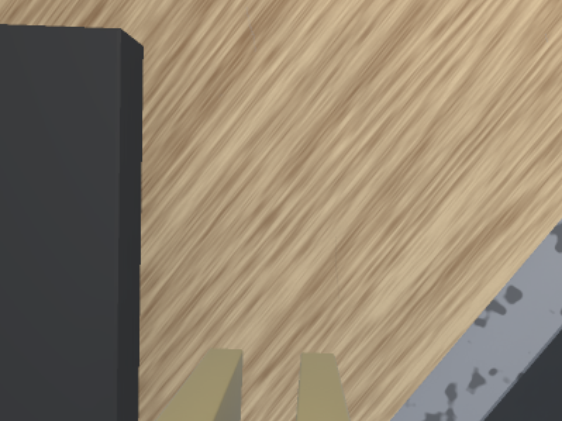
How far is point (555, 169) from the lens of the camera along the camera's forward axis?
0.170 meters

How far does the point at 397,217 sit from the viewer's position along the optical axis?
17.5 cm

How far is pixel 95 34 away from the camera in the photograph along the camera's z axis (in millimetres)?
157

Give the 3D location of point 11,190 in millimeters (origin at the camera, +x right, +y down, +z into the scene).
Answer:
(-74, -5, 161)

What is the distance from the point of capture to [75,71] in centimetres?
15.8

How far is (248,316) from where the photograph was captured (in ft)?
0.588

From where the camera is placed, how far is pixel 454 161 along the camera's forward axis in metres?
0.173

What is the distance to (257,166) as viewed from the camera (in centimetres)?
17.7

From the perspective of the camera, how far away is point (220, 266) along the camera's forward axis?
0.179m

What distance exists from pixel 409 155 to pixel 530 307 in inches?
2.44

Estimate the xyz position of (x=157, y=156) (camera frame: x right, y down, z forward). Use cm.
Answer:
(-3.8, -1.7, 17.9)

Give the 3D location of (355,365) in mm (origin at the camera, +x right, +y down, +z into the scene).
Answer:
(24, 50, 178)

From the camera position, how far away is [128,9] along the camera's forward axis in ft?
0.583
